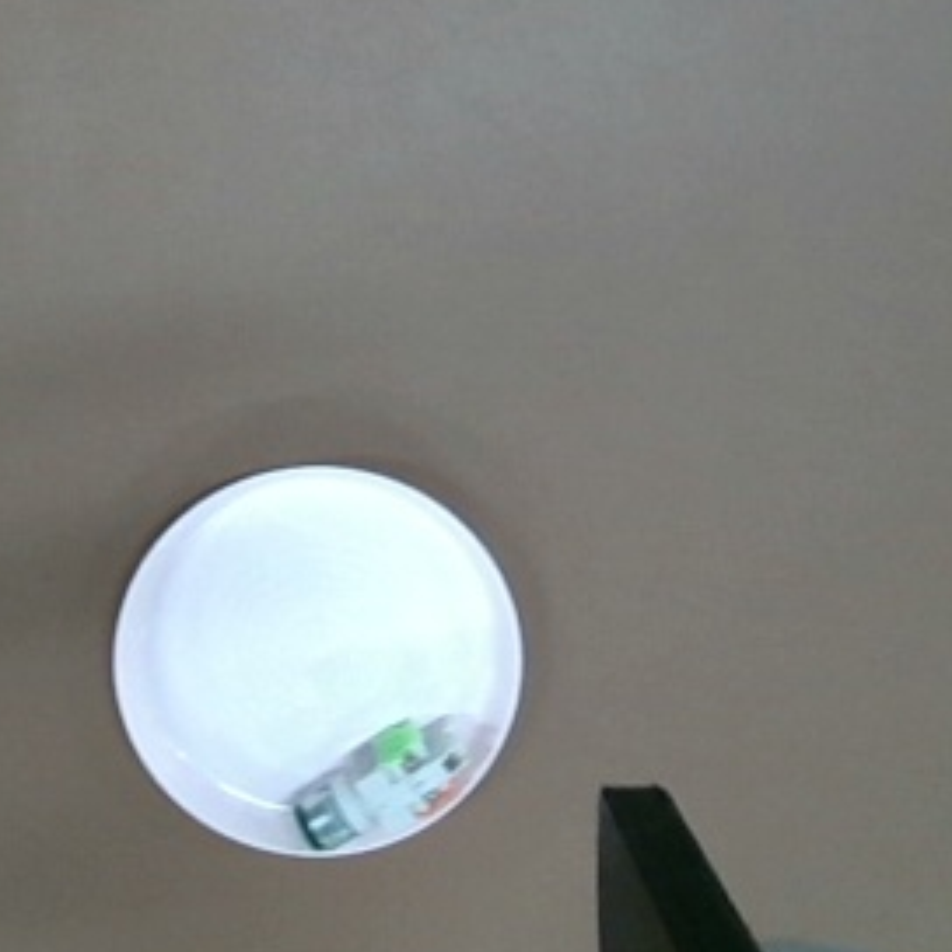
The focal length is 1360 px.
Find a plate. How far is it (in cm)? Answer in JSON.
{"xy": [316, 666], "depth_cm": 63.1}
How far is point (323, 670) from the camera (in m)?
0.631
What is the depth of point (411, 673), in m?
0.631
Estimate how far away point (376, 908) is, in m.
0.648
